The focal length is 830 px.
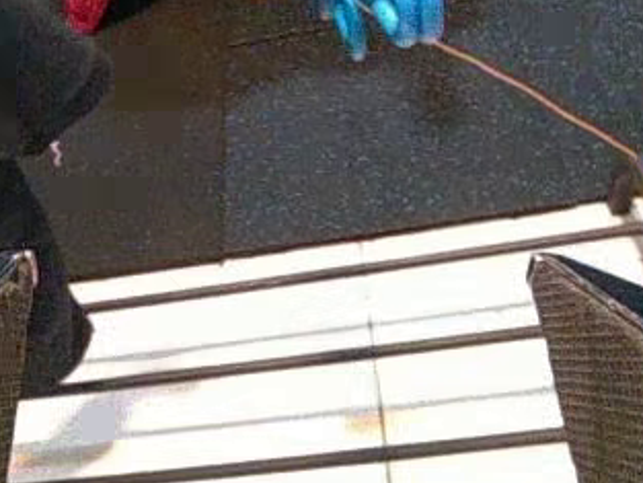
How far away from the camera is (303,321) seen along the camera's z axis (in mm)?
1009

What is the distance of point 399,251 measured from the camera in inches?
41.34

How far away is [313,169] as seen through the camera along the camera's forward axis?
1.160 metres

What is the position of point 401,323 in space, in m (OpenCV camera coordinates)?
(0.088, 0.092, 0.987)

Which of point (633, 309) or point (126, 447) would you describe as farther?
point (126, 447)

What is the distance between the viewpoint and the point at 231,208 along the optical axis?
1.142 metres

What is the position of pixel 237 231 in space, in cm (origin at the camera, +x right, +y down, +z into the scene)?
(-11.4, -1.4, 111.7)

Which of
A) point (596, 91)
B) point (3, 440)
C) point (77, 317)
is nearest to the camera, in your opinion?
point (3, 440)

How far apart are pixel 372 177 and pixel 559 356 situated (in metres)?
1.019

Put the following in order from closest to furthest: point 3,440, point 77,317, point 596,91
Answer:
1. point 3,440
2. point 77,317
3. point 596,91

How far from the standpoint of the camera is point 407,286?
1015mm

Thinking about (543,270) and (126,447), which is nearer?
(543,270)

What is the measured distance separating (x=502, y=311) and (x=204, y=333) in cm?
34.6

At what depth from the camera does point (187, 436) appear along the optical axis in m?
0.940

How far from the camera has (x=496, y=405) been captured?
91.3 centimetres

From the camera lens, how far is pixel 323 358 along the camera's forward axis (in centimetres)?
96.9

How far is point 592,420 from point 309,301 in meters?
0.924

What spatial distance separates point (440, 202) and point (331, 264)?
0.161 metres

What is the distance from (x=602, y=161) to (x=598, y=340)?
1.039 meters

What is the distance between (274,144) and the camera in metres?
1.206

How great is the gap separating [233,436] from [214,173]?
41.2cm

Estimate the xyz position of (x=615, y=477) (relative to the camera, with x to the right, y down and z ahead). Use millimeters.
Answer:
(31, 25, 97)

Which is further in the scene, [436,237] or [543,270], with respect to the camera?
[436,237]
